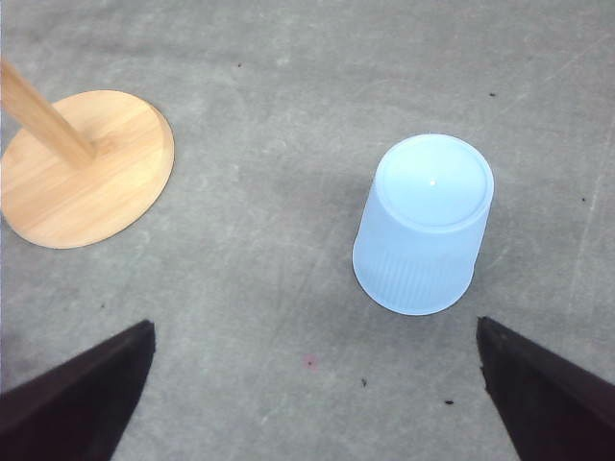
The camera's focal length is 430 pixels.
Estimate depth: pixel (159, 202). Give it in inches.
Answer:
13.8
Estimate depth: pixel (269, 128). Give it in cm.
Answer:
36.9
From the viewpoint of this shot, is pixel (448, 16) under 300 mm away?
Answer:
No.
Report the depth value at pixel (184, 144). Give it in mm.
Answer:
371
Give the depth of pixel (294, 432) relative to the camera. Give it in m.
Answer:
0.271
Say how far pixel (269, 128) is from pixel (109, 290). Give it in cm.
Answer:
17.9
